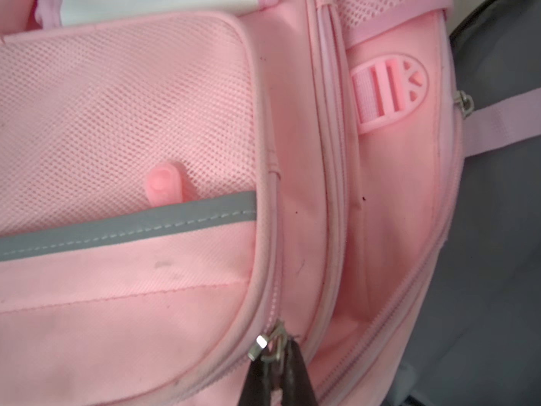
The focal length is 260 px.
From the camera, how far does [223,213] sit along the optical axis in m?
0.092

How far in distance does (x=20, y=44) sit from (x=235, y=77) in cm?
10.9

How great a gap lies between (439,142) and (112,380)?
0.158 meters

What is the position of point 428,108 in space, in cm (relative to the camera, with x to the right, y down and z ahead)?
(7.7, -4.3, 12.3)

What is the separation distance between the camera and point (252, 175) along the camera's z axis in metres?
0.094

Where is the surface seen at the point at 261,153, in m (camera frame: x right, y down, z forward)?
(-0.003, -0.016, 0.091)

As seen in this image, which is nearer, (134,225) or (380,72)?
(134,225)

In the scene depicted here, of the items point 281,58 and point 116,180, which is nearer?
point 116,180

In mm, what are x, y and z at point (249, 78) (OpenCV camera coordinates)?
(-8, -44, 98)

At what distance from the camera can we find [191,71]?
0.348 ft

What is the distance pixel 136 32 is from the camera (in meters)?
0.118

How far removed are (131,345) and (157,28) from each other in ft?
0.394

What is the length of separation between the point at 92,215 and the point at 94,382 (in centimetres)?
5.2

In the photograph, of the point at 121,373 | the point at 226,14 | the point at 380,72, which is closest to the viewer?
the point at 121,373

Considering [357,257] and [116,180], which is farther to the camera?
[357,257]

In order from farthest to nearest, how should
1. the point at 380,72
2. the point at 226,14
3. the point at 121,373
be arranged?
the point at 380,72 > the point at 226,14 > the point at 121,373

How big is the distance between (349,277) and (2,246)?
14.7cm

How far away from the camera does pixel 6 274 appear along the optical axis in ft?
0.311

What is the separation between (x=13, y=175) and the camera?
10.8cm

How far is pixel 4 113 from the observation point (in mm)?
118

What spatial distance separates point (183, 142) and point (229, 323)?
6.4cm

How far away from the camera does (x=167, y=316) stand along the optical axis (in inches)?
3.47

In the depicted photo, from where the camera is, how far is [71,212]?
9.9cm
